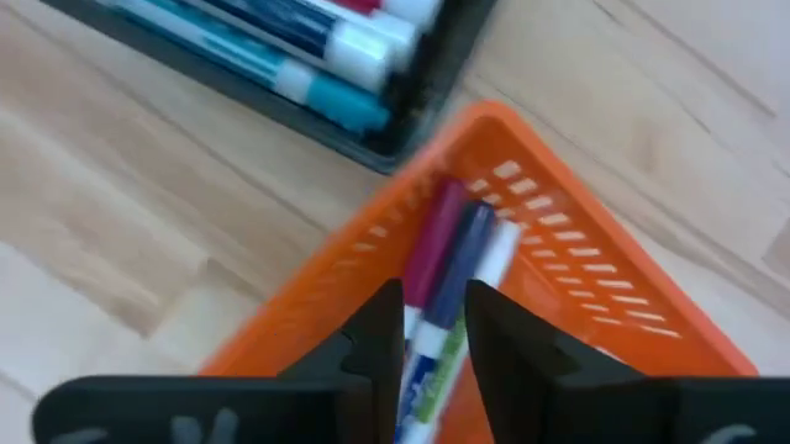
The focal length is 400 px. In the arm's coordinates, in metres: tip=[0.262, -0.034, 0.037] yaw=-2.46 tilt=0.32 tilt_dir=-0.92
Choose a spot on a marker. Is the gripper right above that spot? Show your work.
Marker: at (432, 359)
Where the gripper would land: (427, 277)
Gap right in the picture ≈ 0.001 m
Gap up in the picture ≈ -0.027 m
Picture right, in the arm's axes = (cos(yaw), sin(yaw)) = (cos(-2.46), sin(-2.46)) = (-0.777, -0.630)
Picture up, in the arm's axes = (-sin(yaw), cos(yaw)) = (0.630, -0.777)
Move = gap right · picture right + gap up · picture up = 0.001 · (-0.777, -0.630) + (-0.027) · (0.630, -0.777) = (-0.018, 0.020) m
Goal = tip + move = (0.262, -0.034) + (-0.018, 0.020) = (0.244, -0.014) m
Length of the move = √((-0.018)² + 0.020²) = 0.027 m
Lined up (within 0.02 m)? 0.027 ≥ 0.02, so no
